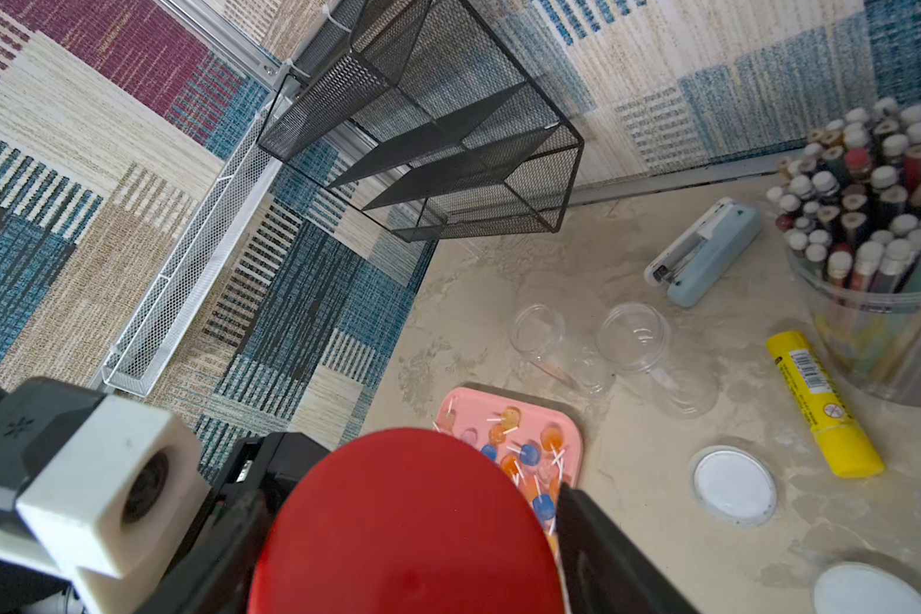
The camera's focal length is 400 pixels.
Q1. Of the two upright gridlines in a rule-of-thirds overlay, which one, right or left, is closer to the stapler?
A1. right

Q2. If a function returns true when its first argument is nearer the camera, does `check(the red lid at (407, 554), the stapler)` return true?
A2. yes

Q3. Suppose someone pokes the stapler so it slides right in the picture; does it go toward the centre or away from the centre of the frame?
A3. away from the centre

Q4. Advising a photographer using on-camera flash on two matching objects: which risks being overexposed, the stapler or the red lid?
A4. the red lid

